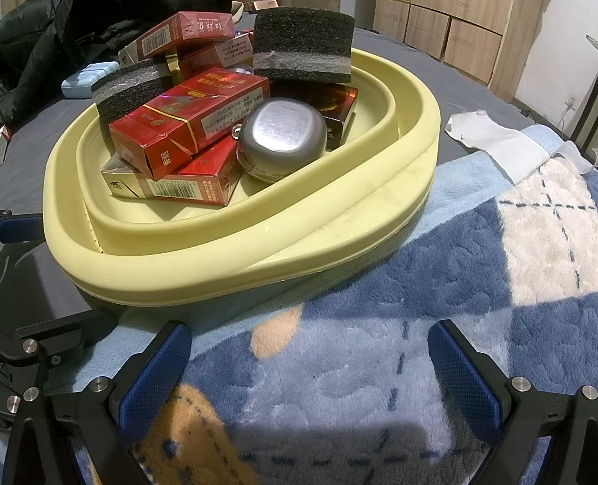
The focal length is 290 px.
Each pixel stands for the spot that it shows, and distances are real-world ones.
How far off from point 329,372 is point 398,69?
8.03 inches

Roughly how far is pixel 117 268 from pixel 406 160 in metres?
0.124

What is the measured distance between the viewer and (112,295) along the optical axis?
89 mm

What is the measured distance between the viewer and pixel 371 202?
10.5 centimetres

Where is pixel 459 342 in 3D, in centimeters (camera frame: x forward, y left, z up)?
(8.3, -5.4, -3.4)

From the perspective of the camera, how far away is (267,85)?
155 millimetres

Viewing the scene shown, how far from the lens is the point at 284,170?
13.5 centimetres

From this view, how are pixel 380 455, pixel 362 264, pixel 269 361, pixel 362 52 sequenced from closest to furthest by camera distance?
pixel 380 455 → pixel 269 361 → pixel 362 264 → pixel 362 52

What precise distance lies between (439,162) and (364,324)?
0.121 m

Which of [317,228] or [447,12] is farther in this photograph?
[447,12]

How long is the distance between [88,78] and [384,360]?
0.470 metres

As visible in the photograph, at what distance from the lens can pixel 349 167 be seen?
5.08 inches

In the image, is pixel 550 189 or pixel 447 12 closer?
pixel 550 189

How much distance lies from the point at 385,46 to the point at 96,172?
36.8cm

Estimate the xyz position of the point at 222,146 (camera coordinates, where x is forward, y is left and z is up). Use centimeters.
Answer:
(14.7, 4.2, 5.2)

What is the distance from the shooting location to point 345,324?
10.6 centimetres

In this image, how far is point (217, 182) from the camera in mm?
139

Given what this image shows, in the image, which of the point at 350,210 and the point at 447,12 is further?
the point at 447,12

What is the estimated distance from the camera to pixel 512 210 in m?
0.131

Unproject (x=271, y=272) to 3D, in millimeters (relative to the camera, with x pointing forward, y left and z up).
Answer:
(93, 9, -10)

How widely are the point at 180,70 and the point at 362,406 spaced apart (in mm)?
245

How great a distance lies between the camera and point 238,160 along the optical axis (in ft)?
0.475

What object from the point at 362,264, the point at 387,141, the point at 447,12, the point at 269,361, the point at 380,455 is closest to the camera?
the point at 380,455
